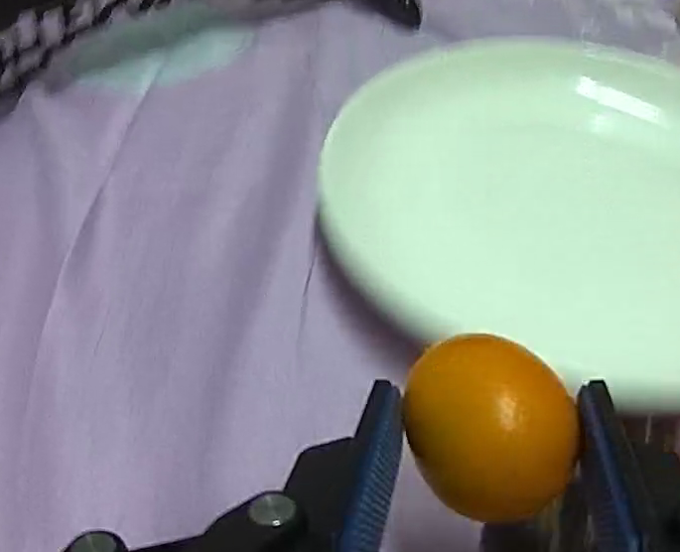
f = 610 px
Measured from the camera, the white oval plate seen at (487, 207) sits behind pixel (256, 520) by 20.5 centimetres.
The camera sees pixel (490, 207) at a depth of 28.3 centimetres.
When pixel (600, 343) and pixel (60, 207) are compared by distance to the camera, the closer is pixel (600, 343).
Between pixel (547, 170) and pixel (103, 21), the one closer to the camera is pixel (547, 170).
